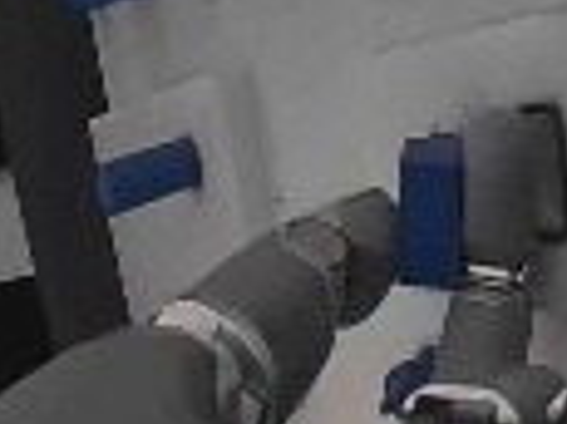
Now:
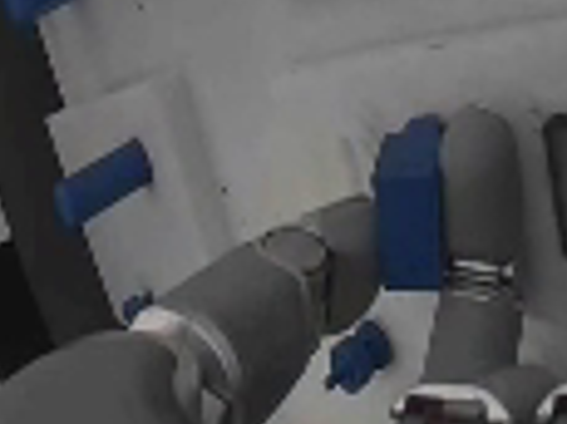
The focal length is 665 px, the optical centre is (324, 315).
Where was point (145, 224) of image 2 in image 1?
[186, 225]
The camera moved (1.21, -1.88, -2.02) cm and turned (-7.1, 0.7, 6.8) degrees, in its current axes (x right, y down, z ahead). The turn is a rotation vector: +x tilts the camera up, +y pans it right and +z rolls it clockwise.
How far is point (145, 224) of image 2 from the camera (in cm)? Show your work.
In image 1: (186, 225)
Lens distortion: too large to triangulate
Depth by eye ~ 26.4 cm
